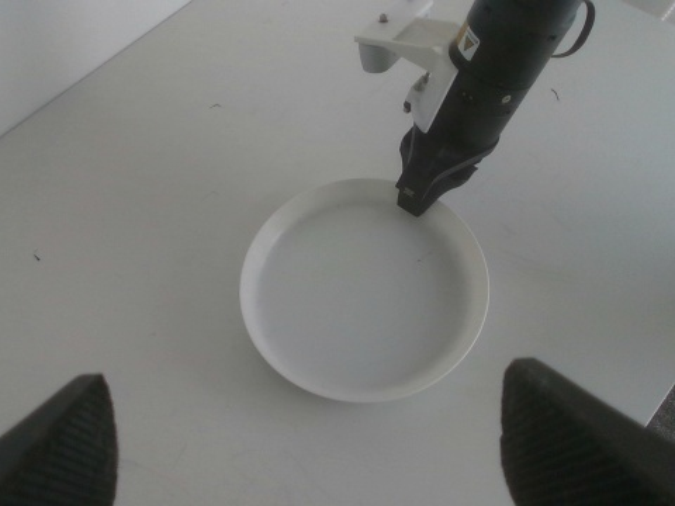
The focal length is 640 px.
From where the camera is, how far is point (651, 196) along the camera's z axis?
0.570 metres

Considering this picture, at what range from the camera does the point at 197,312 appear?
526 millimetres

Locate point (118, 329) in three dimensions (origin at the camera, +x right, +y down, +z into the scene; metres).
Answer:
(-0.180, 0.063, 0.515)

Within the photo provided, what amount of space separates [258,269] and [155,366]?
0.112 metres

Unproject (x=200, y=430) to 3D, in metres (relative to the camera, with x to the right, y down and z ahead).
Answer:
(-0.102, 0.132, 0.469)

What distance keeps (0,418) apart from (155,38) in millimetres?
456

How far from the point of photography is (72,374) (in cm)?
49.1

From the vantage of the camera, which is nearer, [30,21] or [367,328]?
[367,328]

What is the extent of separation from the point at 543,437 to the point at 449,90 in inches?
12.62

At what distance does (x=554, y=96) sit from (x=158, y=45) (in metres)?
0.432

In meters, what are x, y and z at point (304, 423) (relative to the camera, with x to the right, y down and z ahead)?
(-0.024, 0.126, 0.469)

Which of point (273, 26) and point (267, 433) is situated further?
point (273, 26)

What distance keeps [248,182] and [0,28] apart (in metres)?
0.257

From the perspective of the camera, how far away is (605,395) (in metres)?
0.474

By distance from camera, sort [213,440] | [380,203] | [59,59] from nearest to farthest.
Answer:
[213,440] → [380,203] → [59,59]

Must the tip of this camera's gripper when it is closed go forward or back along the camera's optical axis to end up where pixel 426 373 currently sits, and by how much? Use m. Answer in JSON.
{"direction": "forward", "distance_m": 0.344}

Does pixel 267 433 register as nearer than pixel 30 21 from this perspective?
Yes

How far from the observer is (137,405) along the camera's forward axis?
479mm

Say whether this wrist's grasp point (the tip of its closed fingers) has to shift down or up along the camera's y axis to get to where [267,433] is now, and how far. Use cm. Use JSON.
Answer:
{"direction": "down", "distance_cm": 10.1}

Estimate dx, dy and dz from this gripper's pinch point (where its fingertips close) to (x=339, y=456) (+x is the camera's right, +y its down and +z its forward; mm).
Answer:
(6, 114, 336)

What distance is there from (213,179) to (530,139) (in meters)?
0.302

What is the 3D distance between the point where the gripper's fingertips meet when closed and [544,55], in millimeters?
311

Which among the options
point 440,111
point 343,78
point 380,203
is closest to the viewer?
point 440,111

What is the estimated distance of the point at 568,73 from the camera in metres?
0.657

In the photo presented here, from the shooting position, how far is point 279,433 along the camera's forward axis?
46.4cm

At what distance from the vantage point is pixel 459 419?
46.9cm

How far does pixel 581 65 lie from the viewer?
2.173 ft
